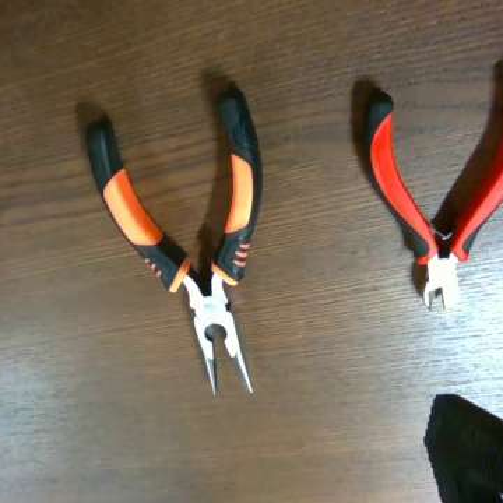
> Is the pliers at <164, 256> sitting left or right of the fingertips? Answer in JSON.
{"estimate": "left"}
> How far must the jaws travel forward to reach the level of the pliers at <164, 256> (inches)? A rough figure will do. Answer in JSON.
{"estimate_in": 5}
